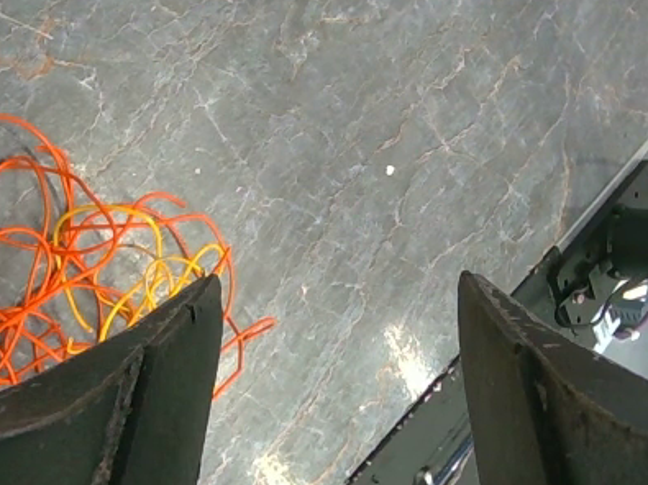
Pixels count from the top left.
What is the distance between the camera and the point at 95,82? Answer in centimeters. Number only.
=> 29.8
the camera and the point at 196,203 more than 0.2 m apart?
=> yes
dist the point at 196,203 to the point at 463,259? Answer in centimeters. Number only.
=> 21.6
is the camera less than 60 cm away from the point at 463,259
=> yes
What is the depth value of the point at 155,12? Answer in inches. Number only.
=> 12.3
